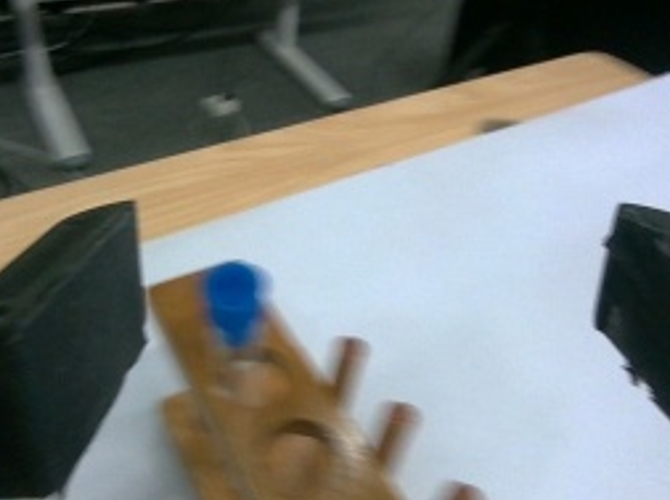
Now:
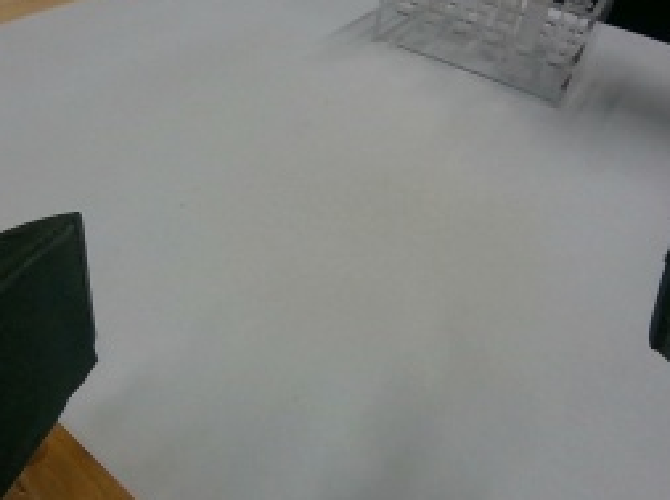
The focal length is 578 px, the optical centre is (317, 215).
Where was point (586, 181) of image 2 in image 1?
out of view
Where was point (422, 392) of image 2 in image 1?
out of view
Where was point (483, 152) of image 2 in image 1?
out of view
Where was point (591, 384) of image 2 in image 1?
out of view
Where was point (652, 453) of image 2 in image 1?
out of view
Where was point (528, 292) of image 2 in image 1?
out of view
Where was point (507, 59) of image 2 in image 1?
out of view
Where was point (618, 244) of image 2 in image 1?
out of view
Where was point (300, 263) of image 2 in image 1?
out of view
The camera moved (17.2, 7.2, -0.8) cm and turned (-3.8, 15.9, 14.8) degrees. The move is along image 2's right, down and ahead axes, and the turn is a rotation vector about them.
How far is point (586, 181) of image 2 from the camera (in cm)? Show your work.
Same point in image 1: out of view, so can't triangulate
Depth ~ 35.1 cm
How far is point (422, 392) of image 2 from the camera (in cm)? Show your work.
Same point in image 1: out of view, so can't triangulate
Depth ~ 23.2 cm
